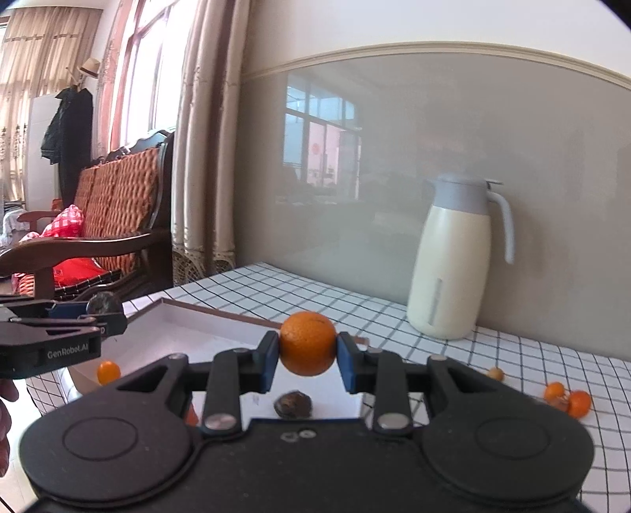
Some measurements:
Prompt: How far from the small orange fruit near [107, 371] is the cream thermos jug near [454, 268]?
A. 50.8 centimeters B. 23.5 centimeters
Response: A.

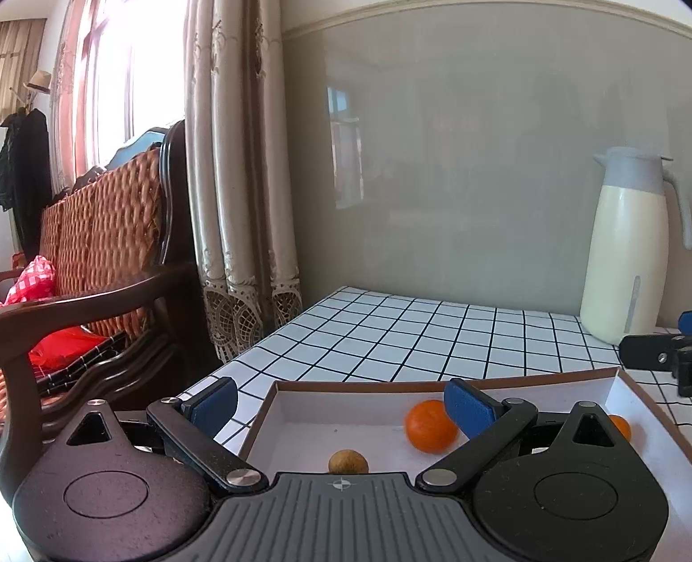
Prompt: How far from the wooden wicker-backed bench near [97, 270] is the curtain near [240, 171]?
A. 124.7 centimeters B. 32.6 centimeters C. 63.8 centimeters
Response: C.

